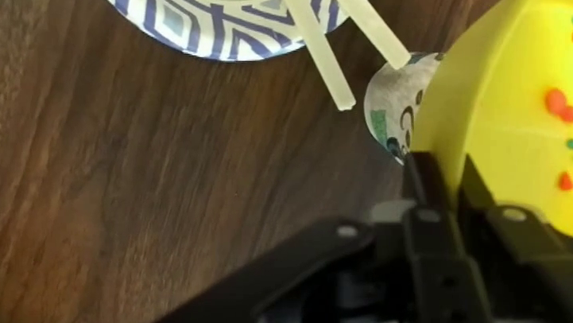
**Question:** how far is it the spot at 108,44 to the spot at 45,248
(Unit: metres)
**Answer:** Best guess: 0.111 metres.

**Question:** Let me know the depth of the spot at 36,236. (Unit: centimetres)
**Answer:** About 31.0 centimetres.

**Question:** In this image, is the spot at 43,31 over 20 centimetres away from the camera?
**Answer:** yes

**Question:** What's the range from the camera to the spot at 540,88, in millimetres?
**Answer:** I'd say 223 millimetres.

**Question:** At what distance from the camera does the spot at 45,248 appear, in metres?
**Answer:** It's roughly 0.313 metres from the lens.

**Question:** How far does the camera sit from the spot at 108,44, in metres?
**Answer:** Around 0.291 metres.

